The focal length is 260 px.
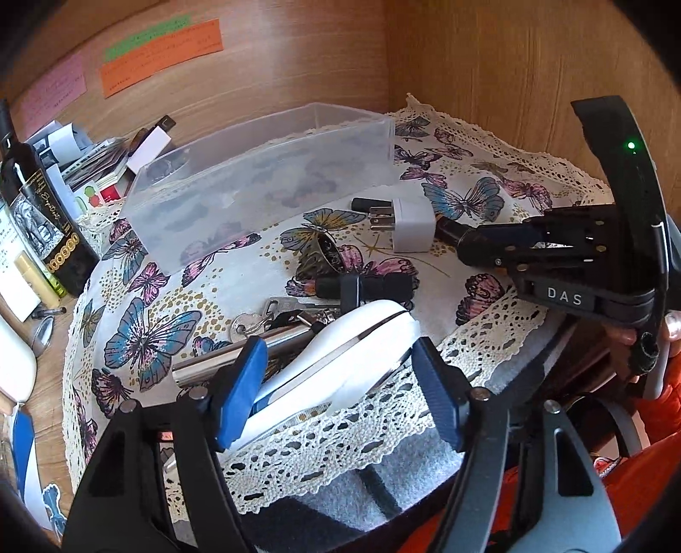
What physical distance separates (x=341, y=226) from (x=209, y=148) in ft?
0.73

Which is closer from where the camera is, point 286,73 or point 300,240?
point 300,240

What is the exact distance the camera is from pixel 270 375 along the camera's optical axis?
0.431 feet

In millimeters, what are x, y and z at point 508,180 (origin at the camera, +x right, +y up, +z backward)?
(212, 119, -265)

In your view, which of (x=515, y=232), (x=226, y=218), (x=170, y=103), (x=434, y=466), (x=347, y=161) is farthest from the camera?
(x=170, y=103)

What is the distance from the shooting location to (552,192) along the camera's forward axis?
23.9 cm

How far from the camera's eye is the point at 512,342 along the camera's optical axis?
0.419 ft

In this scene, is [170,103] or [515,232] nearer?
[515,232]

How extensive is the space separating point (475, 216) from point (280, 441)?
24.2 centimetres

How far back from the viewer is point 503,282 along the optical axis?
0.16 m

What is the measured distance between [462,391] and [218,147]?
366 millimetres

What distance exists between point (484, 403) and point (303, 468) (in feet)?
0.29

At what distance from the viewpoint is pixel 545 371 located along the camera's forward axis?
112mm

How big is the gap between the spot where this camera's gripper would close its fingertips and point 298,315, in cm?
3.1

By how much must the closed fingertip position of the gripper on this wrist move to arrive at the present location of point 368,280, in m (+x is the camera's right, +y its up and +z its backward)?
(0.017, 0.031, -0.027)

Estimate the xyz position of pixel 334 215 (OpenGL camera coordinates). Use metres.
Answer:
(-0.006, 0.054, -0.234)

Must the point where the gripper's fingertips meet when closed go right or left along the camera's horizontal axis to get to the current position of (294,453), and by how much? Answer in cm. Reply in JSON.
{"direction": "left", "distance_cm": 2.2}

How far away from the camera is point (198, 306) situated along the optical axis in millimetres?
174

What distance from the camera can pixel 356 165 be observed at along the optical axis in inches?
9.33

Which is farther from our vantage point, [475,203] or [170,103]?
[170,103]

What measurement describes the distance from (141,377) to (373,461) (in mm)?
159

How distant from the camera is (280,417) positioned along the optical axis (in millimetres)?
93

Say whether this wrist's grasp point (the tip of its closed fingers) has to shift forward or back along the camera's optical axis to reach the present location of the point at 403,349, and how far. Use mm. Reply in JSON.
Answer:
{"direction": "back", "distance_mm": 24}

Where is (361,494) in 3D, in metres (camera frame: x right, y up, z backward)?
(0.009, -0.099, -0.086)

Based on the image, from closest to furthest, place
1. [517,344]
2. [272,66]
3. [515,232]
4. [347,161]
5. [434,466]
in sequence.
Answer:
[434,466] < [517,344] < [515,232] < [347,161] < [272,66]

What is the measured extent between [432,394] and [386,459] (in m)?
0.05

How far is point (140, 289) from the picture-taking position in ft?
0.62
